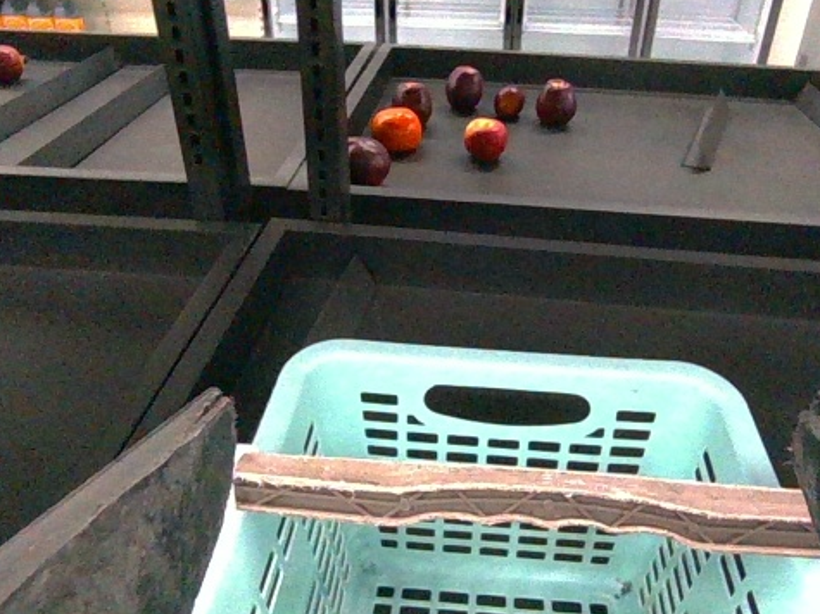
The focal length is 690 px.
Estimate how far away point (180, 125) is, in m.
0.794
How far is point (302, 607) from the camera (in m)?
0.367
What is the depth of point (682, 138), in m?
1.303
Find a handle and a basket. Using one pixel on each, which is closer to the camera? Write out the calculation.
Handle: pixel (520, 499), depth ≈ 21.7 cm
Basket: pixel (494, 602), depth ≈ 49.4 cm
Compare the depths: 21.7 < 49.4
Closer: handle
